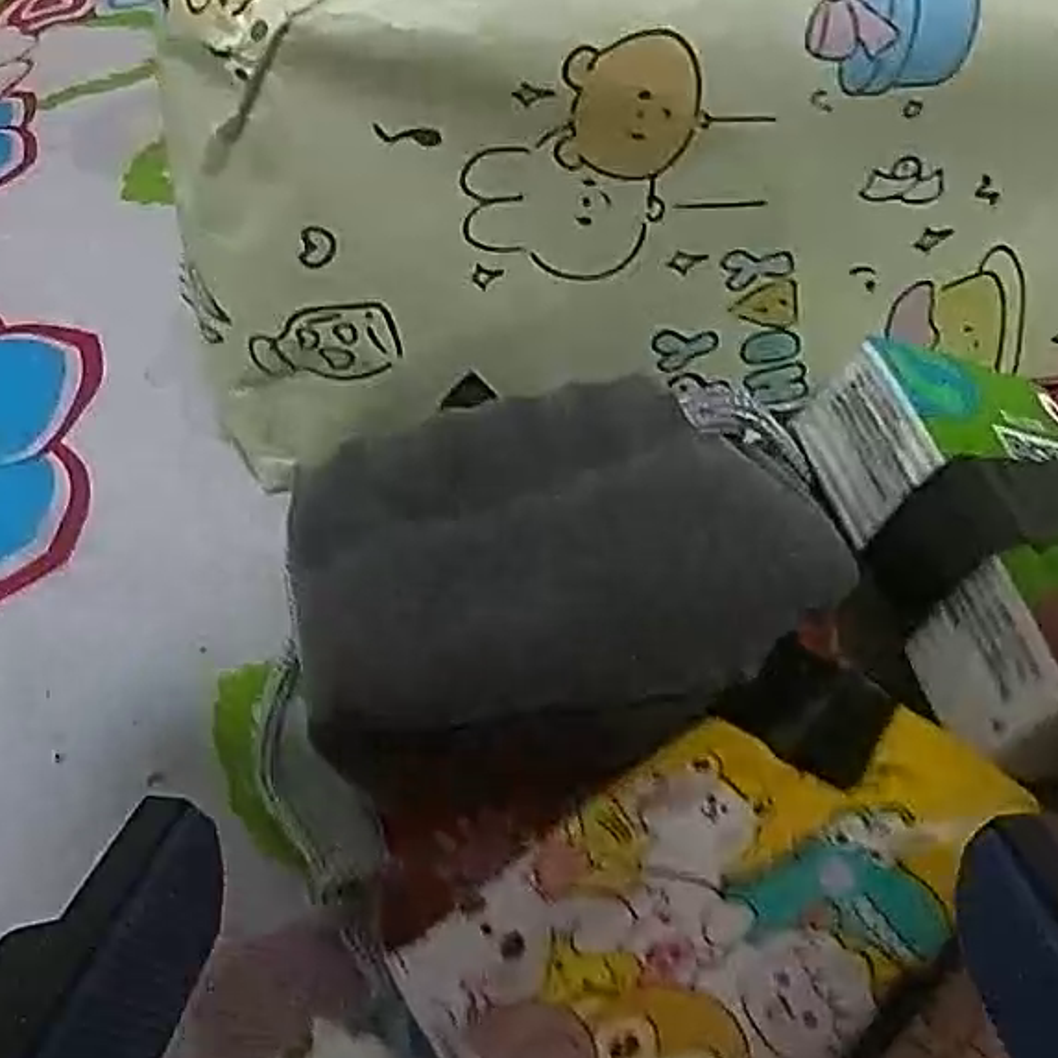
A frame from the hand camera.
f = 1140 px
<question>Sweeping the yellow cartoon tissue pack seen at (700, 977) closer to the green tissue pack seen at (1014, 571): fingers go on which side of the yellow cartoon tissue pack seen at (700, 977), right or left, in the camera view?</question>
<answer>Left.</answer>
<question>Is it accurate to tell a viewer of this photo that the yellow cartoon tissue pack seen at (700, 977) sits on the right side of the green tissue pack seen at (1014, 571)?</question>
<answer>No.</answer>
